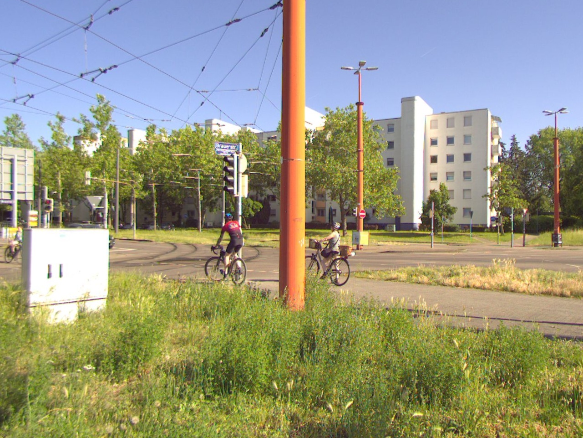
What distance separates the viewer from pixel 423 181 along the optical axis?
7266 cm

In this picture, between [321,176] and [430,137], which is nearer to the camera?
[321,176]

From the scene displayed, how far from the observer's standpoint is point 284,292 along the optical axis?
7.58 meters

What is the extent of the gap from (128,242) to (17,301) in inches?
1148

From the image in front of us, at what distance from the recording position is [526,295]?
9353 mm

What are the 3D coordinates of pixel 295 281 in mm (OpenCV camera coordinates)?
(80, 1016, 7596)

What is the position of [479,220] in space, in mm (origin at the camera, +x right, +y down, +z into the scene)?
(29240, 274, 68045)

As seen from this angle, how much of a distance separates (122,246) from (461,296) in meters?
26.0

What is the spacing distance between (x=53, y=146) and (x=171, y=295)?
162ft

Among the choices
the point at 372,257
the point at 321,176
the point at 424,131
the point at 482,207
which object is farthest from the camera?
the point at 424,131

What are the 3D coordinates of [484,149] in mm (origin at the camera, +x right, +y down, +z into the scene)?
(30020, -10290, 67817)

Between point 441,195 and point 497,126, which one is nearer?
point 441,195

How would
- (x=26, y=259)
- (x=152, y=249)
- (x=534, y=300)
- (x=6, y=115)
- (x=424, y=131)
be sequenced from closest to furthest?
(x=26, y=259) → (x=534, y=300) → (x=152, y=249) → (x=6, y=115) → (x=424, y=131)

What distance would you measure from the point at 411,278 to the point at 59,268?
347 inches

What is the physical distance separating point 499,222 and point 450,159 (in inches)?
661

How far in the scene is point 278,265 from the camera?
7.64 m

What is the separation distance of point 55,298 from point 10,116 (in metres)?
60.6

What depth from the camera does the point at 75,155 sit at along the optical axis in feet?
151

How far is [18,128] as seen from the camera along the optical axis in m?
58.3

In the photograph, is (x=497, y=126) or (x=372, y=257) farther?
(x=497, y=126)

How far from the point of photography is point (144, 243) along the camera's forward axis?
33192 mm

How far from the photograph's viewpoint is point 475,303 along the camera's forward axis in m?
8.35

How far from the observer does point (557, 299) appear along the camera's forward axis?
883 centimetres
